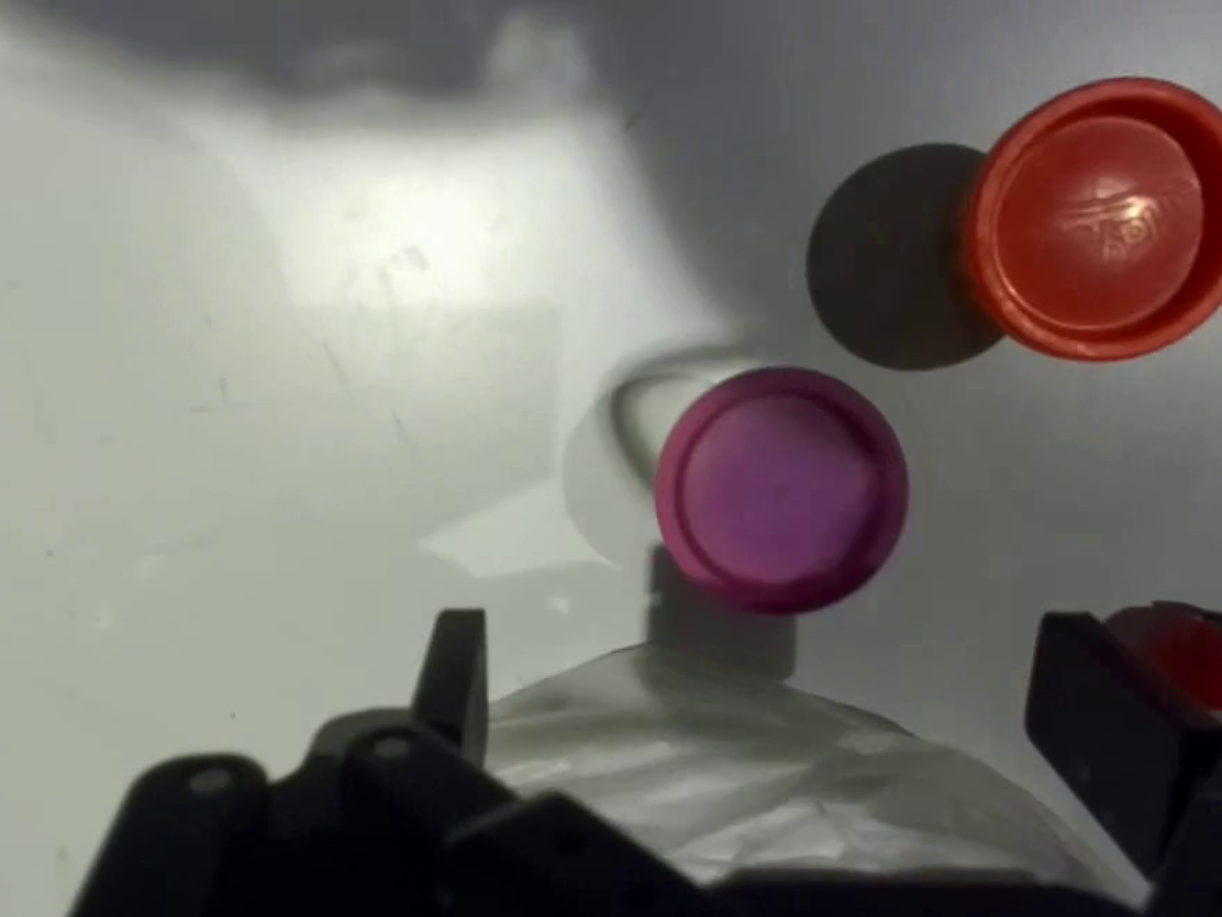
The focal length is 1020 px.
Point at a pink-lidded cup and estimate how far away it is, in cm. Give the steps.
Pixel: (781, 493)
Edge pixels: (654, 491), (908, 491)
Apparent size = 908 - 654 = 254 px
Real size ~ 5.0 cm
Distance = focal length * real size / apparent size = 1020 * 5.0 / 254 = 20.1 cm
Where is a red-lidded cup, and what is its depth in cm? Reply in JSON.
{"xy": [1115, 222], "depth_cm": 19.3}
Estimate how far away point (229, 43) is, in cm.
25.3
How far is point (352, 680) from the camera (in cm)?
28.6
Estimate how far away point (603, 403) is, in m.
0.261
